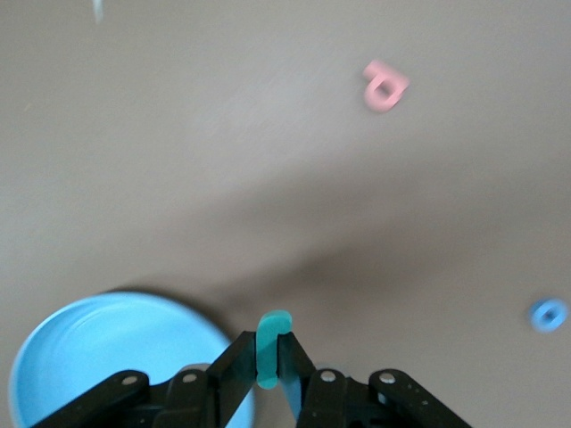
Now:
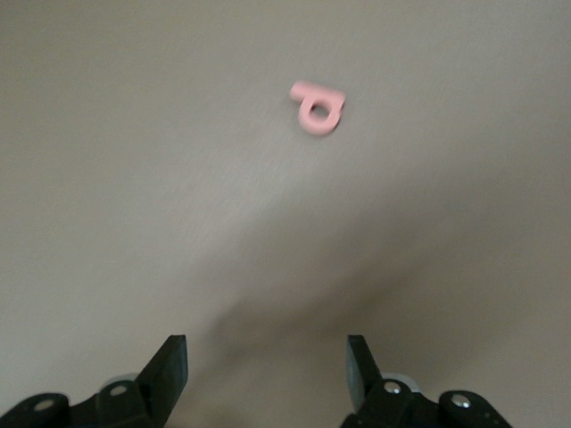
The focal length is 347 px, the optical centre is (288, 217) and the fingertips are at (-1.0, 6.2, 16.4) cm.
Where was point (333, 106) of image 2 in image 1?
[397, 89]
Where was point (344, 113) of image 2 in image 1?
[403, 97]
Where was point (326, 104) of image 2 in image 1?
[391, 86]
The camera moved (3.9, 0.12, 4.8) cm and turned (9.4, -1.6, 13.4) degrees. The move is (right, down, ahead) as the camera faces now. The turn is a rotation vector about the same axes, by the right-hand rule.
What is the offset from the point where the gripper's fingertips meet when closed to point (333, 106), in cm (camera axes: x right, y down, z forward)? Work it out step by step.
In image 1: (397, 89)
Lens distortion: small
Corrected for the turn = (397, 89) rotated by (-9.4, 1.6, -13.4) degrees = (377, 128)
Parallax in x = 377 - 333 = 44 px
Pixels from centre = 377 - 288 = 89 px
Depth = (focal length * move right - pixels from centre * move ahead) / parallax = (347 * 3.9 - 89 * 4.8) / 44 = (1353.3 - 427.2) / 44 = 926.1 / 44 = 21.0 cm
Right of the camera = (x - centre x) * depth / focal length = (333 - 288) * 21.0 / 347 = 2.7 cm
Down from the camera = (y - centre y) * depth / focal length = (106 - 217) * 21.0 / 347 = -6.7 cm
From the fingertips = (right, down, depth) - fingertips = (2.7, -6.7, 21.0) - (-1.0, 6.2, 16.4) = (3.7, -12.9, 4.6) cm
Is that point where the fingertips would close? no
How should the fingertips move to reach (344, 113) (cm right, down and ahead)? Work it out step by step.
In image 1: (403, 97)
Lens distortion: small
Corrected for the turn = (403, 97) rotated by (-9.4, 1.6, -13.4) degrees = (385, 133)
Parallax in x = 385 - 344 = 41 px
Pixels from centre = 385 - 288 = 97 px
Depth = (focal length * move right - pixels from centre * move ahead) / parallax = (347 * 3.9 - 97 * 4.8) / 41 = (1353.3 - 465.6) / 41 = 887.7 / 41 = 21.7 cm
Right of the camera = (x - centre x) * depth / focal length = (344 - 288) * 21.7 / 347 = 3.5 cm
Down from the camera = (y - centre y) * depth / focal length = (113 - 217) * 21.7 / 347 = -6.5 cm
From the fingertips = (right, down, depth) - fingertips = (3.5, -6.5, 21.7) - (-1.0, 6.2, 16.4) = (4.5, -12.7, 5.3) cm
Is that point where the fingertips would close? no
